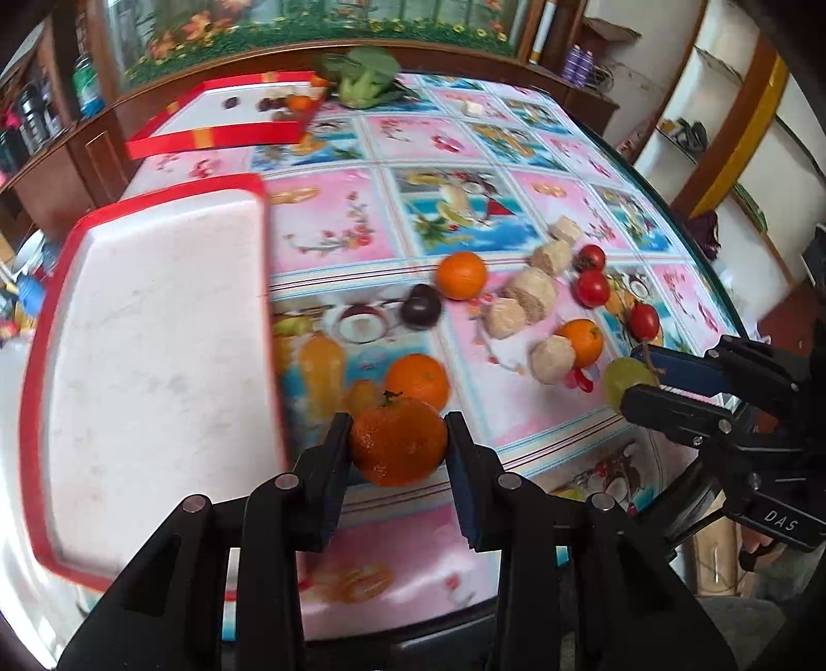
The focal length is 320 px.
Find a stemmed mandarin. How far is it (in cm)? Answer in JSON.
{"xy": [399, 439], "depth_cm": 9.8}
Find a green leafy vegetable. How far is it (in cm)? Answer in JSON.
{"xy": [364, 78], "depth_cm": 33.0}
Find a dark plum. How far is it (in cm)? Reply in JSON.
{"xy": [421, 307], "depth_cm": 18.8}
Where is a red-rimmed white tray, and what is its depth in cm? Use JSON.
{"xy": [155, 336], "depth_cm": 17.0}
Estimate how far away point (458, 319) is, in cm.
21.3
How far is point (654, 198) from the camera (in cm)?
39.5
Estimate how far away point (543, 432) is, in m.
0.179
